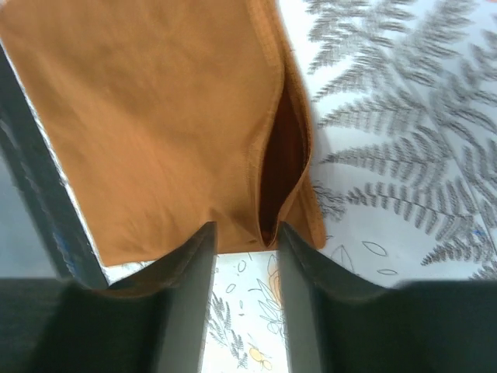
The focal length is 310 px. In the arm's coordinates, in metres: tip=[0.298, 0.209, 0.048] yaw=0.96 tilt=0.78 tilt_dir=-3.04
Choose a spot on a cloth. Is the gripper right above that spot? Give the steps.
Cloth: pixel (169, 102)
Going straight down, the gripper lands at: (273, 211)
Error right in the image ≈ -0.077 m
Error up in the image ≈ 0.057 m
Image right, in the arm's axes = (cos(yaw), sin(yaw)) = (cos(0.96), sin(0.96)) = (0.574, 0.819)
Image up, in the arm's axes = (-sin(yaw), cos(yaw)) = (-0.819, 0.574)
Move = error right × image right + error up × image up = -0.077 × (0.574, 0.819) + 0.057 × (-0.819, 0.574) = (-0.091, -0.030) m
Target = tip + move = (0.298, 0.209) + (-0.091, -0.030) = (0.207, 0.179) m
Distance to move = √((-0.091)² + (-0.030)²) = 0.096 m
Lined up (within 0.02 m)? 0.096 ≥ 0.02, so no
